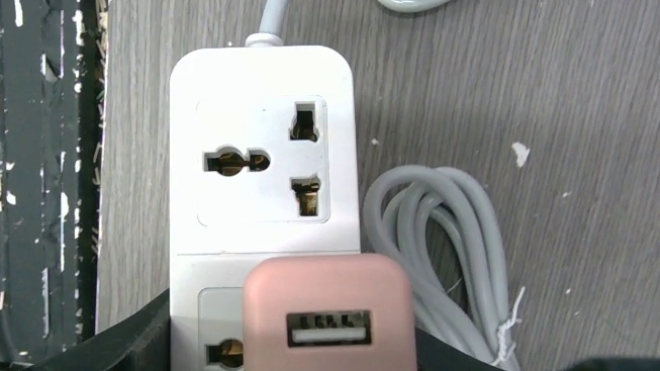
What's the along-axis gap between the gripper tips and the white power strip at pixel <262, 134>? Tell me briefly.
10 millimeters in the pointing direction.
